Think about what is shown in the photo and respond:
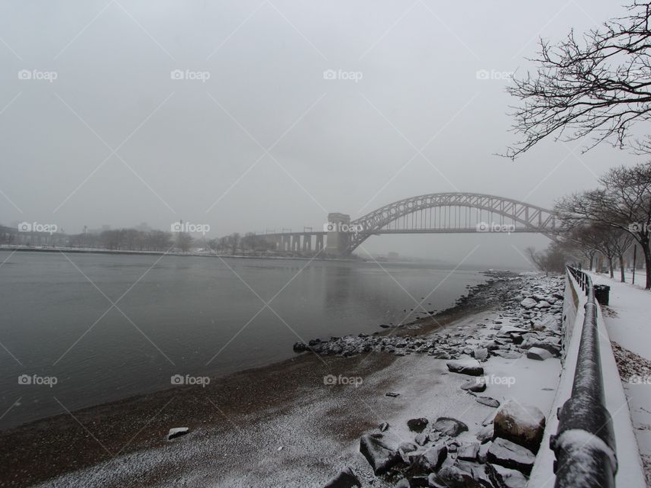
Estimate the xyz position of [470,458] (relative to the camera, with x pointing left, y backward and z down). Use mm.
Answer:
(-1422, -3260, 2107)

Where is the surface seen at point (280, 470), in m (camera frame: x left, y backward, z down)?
(0.49, -3.69, 2.50)

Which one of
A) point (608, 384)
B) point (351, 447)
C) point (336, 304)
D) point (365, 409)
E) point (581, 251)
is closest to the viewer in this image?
point (608, 384)

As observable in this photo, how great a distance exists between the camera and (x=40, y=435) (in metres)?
4.83

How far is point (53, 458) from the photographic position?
4.23 metres

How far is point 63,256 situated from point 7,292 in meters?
58.1

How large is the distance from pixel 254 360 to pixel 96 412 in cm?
352

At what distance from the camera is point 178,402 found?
5.88m

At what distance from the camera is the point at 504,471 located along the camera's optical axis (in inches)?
116

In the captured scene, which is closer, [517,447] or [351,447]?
[517,447]

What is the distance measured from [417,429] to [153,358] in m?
6.73

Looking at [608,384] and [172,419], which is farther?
[172,419]

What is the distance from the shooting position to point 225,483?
139 inches

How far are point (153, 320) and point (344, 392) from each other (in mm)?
9209

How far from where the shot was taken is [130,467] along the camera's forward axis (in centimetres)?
396

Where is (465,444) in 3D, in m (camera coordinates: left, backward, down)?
(-1.51, -3.59, 2.16)

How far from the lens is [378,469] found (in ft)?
11.2

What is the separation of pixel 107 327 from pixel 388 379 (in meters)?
9.59

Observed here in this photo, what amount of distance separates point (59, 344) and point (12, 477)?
6.46m

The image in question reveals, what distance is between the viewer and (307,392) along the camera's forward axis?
6.16 meters

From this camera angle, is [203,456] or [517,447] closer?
[517,447]

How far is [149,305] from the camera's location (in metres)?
15.3

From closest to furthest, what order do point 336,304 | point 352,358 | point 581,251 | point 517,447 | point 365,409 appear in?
point 517,447
point 365,409
point 352,358
point 336,304
point 581,251
